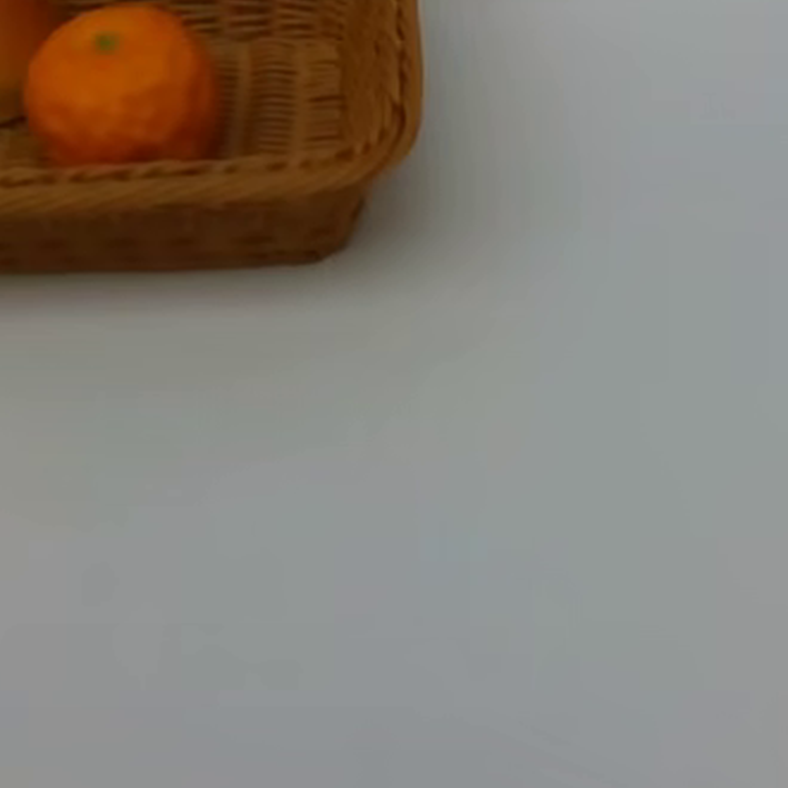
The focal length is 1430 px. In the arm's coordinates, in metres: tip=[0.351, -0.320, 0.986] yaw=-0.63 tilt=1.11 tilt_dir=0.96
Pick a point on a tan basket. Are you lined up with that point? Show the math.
Tan basket: pixel (359, 134)
Spot straight below the gripper: below the picture
Error right in the picture ~ -0.001 m
Error up in the picture ~ 0.363 m
Picture right, in the arm's axes = (cos(yaw), sin(yaw)) = (cos(-0.63), sin(-0.63)) = (0.808, -0.589)
Picture up, in the arm's axes = (-sin(yaw), cos(yaw)) = (0.589, 0.808)
Move = error right * picture right + error up * picture up = -0.001 * (0.808, -0.589) + 0.363 * (0.589, 0.808) = (0.213, 0.294) m
New position = tip + move = (0.351, -0.320) + (0.213, 0.294) = (0.564, -0.026) m
Distance to move = sqrt(0.213**2 + 0.294**2) = 0.363 m
Lined up (within 0.02 m)? 0.363 >= 0.02, so no
